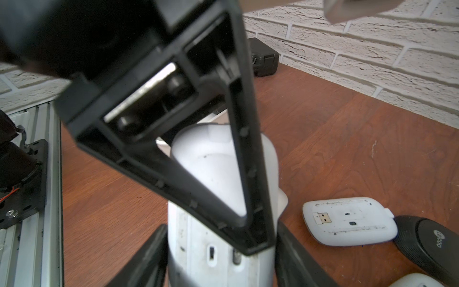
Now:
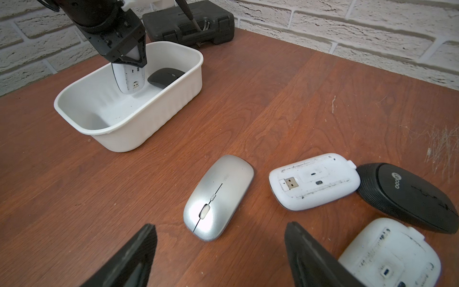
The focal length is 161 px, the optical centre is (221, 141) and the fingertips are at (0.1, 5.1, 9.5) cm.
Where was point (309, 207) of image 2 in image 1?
[341, 245]
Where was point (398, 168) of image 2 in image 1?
[443, 227]
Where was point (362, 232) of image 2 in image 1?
[395, 282]
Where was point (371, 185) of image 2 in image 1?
[410, 238]
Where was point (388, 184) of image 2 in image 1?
[429, 240]
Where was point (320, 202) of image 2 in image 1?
[352, 242]
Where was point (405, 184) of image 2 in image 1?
[448, 245]
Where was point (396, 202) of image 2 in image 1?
[436, 261]
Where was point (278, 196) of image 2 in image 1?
[310, 228]
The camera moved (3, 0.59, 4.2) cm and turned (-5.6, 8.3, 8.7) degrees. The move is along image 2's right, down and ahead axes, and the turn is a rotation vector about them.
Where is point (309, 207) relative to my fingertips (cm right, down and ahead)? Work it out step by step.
In image 1: (341, 245)
Lens distortion: small
With the camera's turn undone = (341, 245) rotated by (5.6, -8.3, -8.7) degrees = (314, 201)
Shift in y = 201 − 207 = -6 px, too small to triangulate
Estimated depth ≈ 19.1 cm
Right of the camera ≈ 10.5 cm
Down from the camera ≈ 7.4 cm
Offset = (right, down, depth) − fingertips = (10.5, 7.4, 19.1) − (0.1, 5.1, 9.5) = (10.4, 2.3, 9.6) cm
Is that point where the fingertips would close? no
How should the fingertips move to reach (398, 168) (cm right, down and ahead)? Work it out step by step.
In image 1: (443, 227)
Lens distortion: small, but non-square pixels can throw off triangulation
Estimated depth ≈ 20.1 cm
Right of the camera ≈ 22.1 cm
Down from the camera ≈ 3.1 cm
Offset = (right, down, depth) − fingertips = (22.1, 3.1, 20.1) − (0.1, 5.1, 9.5) = (22.0, -2.0, 10.6) cm
Is that point where the fingertips would close? no
